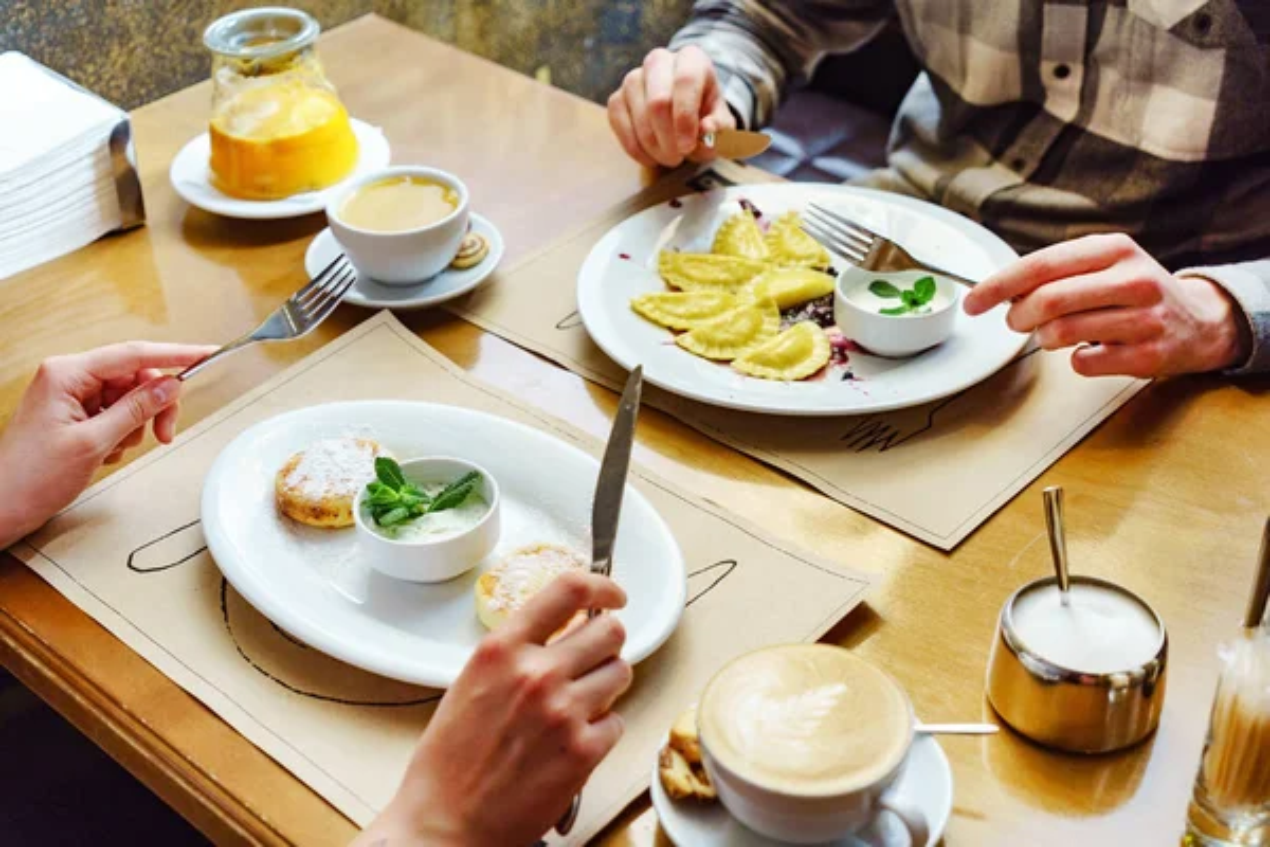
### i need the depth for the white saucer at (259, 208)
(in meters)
About 1.381 m

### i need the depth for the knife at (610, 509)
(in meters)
About 1.043 m

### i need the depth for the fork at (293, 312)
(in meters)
About 1.271 m

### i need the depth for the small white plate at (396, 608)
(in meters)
About 1.077 m

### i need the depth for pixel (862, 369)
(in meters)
About 1.240 m

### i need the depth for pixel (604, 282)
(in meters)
About 1.313 m

